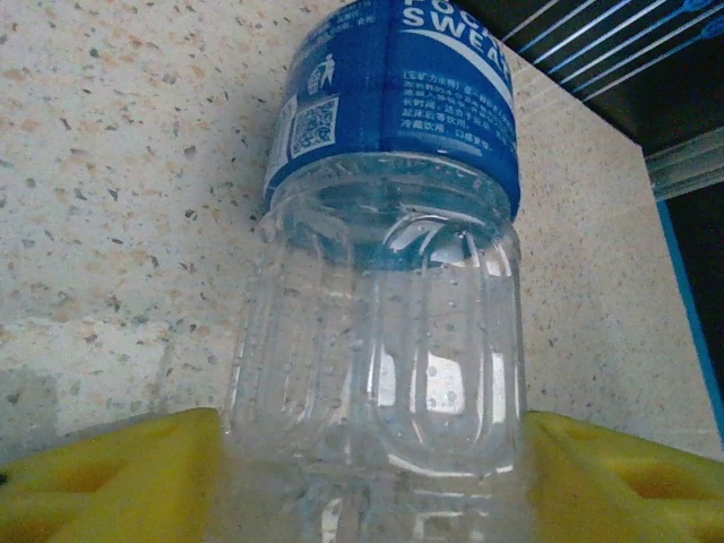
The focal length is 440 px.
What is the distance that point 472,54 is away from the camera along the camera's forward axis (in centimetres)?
9.7

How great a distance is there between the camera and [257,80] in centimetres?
13.9

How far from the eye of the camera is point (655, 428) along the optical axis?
0.270 meters

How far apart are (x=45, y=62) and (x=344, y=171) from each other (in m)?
0.077

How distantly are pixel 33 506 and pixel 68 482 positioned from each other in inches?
0.40

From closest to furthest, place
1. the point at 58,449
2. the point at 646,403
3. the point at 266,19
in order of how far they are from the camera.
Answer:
the point at 58,449 < the point at 266,19 < the point at 646,403

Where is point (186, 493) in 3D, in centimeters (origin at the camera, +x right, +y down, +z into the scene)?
(-3.1, 3.9, 7.7)

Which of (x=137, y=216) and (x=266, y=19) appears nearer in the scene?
(x=137, y=216)

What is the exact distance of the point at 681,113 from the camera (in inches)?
14.74

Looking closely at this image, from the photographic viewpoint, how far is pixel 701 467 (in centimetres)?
6.5

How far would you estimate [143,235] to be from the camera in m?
0.105

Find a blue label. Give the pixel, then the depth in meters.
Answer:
[396, 111], 0.085 meters

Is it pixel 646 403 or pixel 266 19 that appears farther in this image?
pixel 646 403

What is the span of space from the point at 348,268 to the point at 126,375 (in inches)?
2.19

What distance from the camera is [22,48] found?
0.098 meters

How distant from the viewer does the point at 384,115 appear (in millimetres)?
85

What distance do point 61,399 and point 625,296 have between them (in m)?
0.313

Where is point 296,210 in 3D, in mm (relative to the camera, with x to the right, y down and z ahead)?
(-13, -12, 88)
